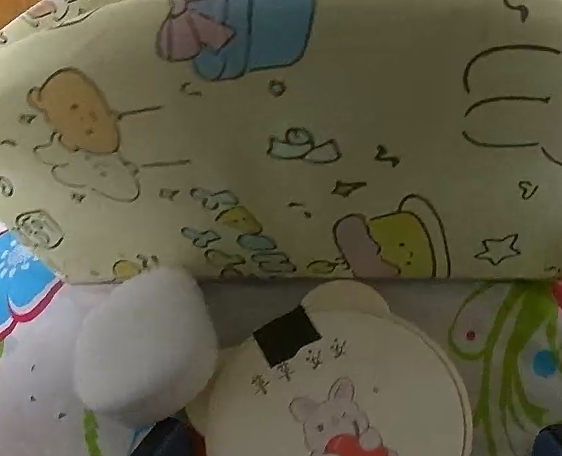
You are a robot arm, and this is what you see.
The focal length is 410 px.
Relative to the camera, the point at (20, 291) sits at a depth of 6.3 in.
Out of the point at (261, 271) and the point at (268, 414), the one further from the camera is the point at (261, 271).
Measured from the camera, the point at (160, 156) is 3.6 in away.
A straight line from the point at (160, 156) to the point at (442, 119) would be 2.4 in long.
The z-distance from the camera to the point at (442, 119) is 3.0 in.
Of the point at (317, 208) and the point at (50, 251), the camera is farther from the point at (50, 251).
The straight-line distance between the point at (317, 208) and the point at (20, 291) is 5.8 in.
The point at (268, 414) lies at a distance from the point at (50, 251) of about 3.8 in.
